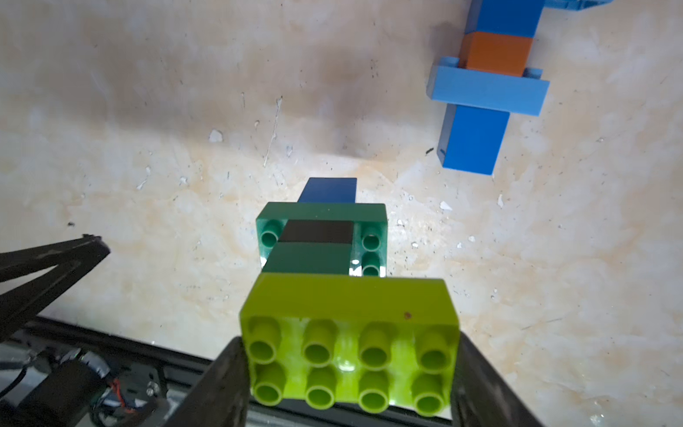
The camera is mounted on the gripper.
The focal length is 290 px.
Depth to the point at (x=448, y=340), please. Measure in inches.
3.4 inches, roughly.
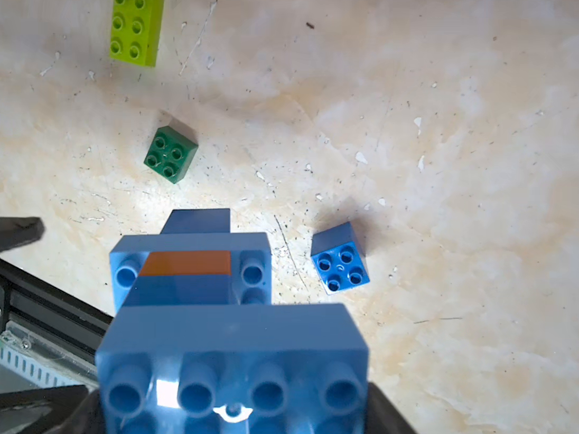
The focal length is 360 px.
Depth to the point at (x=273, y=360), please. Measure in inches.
3.3 inches, roughly.
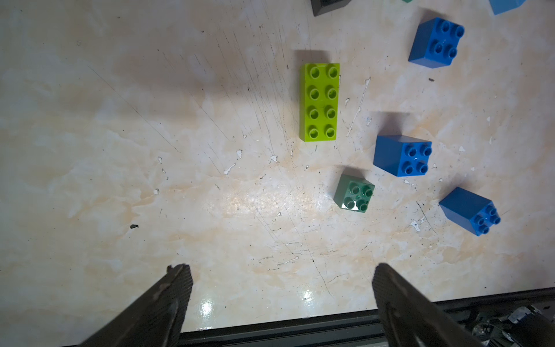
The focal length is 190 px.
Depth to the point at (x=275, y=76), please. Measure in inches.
7.1 inches, roughly.
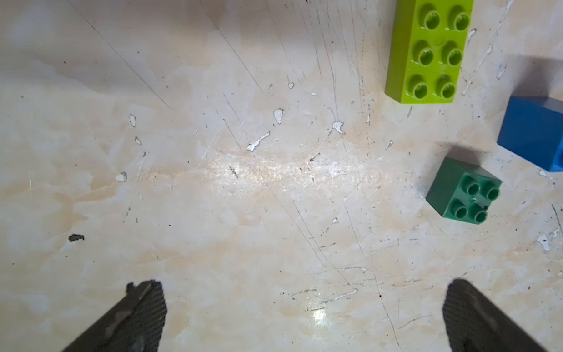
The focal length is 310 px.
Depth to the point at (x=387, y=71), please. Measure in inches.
6.4 inches, roughly.
